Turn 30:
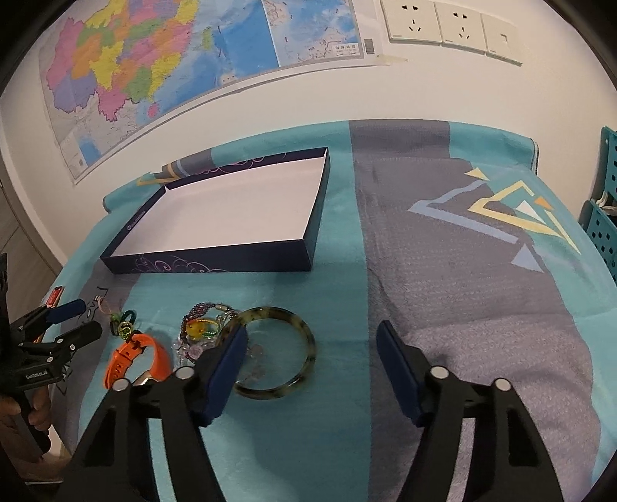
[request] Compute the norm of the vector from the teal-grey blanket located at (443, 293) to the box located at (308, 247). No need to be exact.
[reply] About 0.10 metres
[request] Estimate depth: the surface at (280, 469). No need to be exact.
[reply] About 0.09 metres
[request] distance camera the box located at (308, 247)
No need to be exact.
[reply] About 0.17 metres
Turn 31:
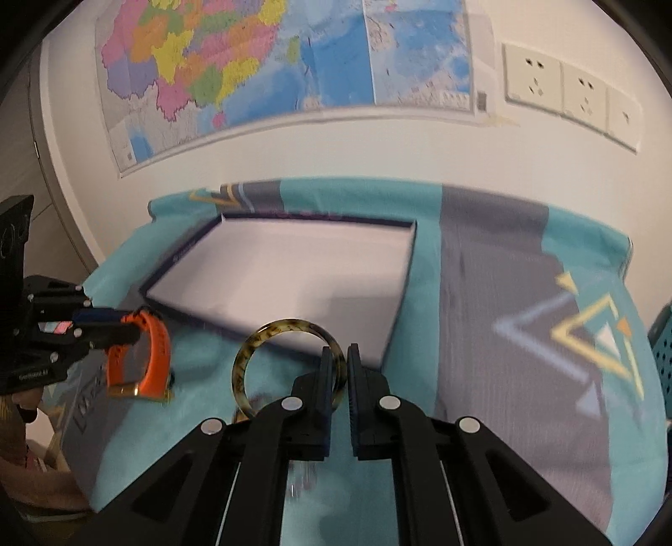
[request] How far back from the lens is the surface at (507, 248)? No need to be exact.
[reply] About 0.27 metres
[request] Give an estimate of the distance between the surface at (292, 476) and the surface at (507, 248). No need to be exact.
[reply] About 0.33 metres
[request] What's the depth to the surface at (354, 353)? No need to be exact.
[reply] About 0.11 metres
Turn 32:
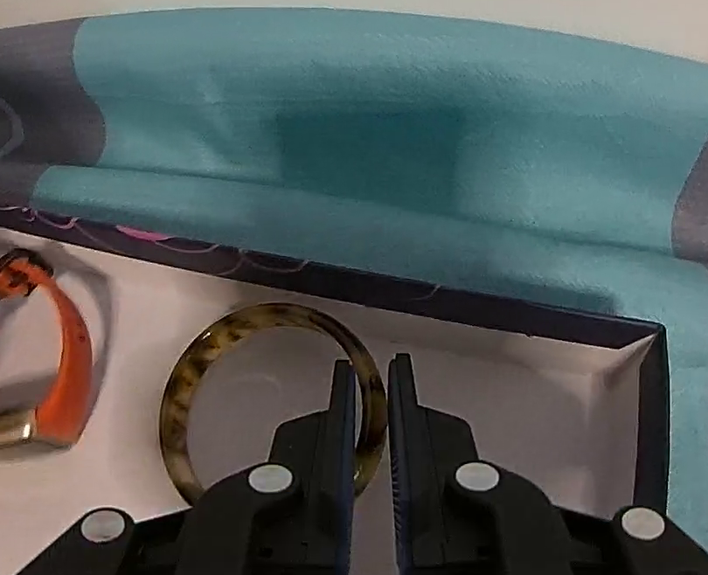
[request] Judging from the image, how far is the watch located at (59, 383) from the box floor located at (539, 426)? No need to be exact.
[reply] About 0.13 metres
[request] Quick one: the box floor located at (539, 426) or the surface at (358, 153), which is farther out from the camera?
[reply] The surface at (358, 153)
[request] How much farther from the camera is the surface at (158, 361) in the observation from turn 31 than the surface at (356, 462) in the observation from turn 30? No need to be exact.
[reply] 0.03 metres
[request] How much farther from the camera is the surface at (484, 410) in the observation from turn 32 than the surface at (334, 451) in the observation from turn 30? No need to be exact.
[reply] 0.04 metres
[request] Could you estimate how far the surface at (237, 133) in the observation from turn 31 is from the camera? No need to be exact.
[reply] About 0.36 metres
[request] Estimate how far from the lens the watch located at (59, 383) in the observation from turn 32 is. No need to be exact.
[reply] About 0.13 metres
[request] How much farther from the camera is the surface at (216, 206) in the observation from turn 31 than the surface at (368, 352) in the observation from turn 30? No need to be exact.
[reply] 0.34 metres
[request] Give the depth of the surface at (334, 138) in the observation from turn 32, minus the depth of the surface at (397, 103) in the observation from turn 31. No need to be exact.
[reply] -0.08 metres
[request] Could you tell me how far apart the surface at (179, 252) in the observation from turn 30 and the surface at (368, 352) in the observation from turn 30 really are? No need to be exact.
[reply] About 0.17 metres
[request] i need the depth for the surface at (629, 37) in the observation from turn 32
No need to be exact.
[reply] About 0.15 metres
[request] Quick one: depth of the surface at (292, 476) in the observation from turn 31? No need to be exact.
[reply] About 0.13 metres
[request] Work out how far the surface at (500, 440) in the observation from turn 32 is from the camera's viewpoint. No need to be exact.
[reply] About 0.13 metres
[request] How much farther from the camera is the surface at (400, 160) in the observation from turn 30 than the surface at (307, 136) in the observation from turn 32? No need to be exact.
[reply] 0.08 metres
